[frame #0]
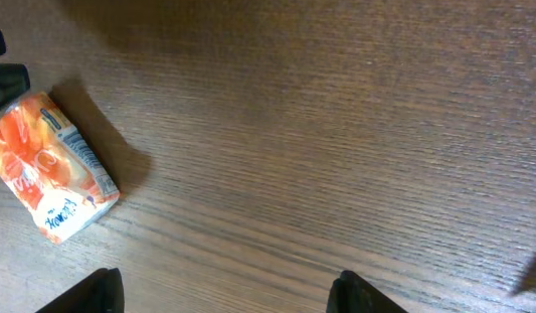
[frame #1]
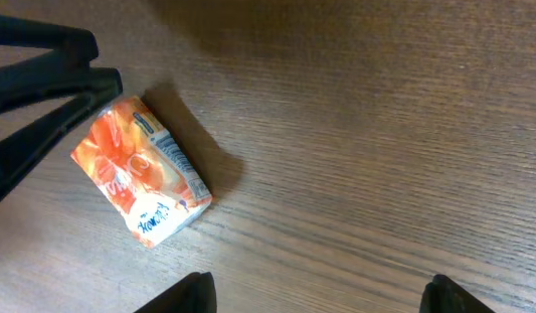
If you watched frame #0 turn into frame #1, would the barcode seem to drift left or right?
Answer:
right
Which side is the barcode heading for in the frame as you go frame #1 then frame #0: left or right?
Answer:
left
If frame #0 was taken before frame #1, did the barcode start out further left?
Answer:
yes
